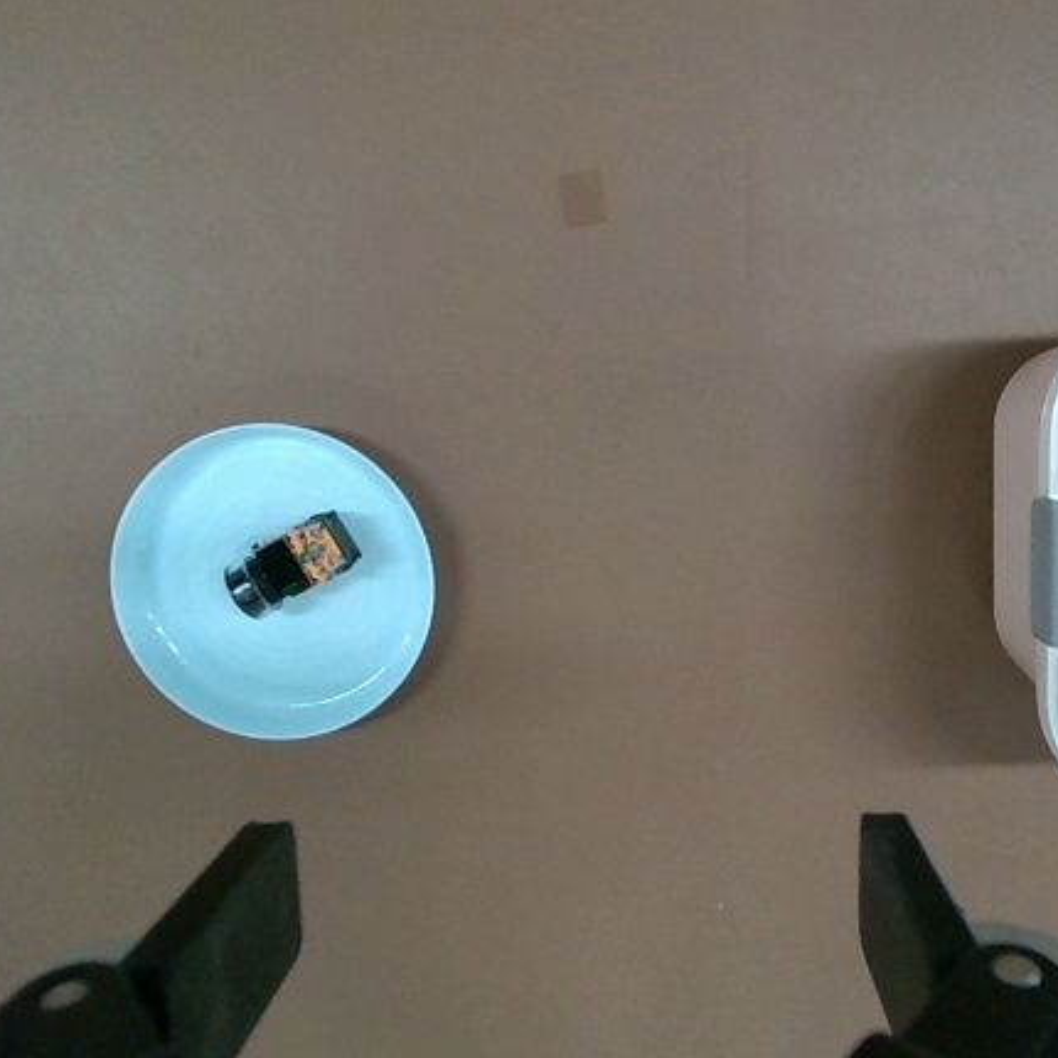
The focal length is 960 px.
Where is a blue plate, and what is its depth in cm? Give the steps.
Position in the image: (301, 670)
Opposite edges: (111, 581), (434, 581)
Size in the image = 434 - 111 = 323 px
Physical size ≈ 18.7 cm
Distance = focal length · physical size / size in the image = 960 · 18.7 / 323 = 55.6 cm
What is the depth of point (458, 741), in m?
0.58
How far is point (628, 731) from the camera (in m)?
0.57
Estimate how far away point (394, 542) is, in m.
0.56
